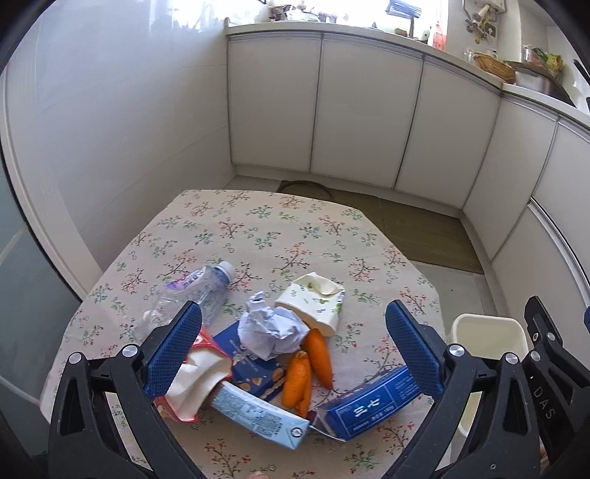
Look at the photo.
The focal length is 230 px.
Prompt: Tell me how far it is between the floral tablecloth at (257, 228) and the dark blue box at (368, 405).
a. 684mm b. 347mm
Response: b

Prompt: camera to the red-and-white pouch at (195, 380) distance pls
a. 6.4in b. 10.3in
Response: a

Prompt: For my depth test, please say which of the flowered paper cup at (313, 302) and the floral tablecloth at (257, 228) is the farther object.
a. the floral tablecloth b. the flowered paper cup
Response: a

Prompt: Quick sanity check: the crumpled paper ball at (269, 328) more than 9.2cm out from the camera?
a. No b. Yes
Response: b

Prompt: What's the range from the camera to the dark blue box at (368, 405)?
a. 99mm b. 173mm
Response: b

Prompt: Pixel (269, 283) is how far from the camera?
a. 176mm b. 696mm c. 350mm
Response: c

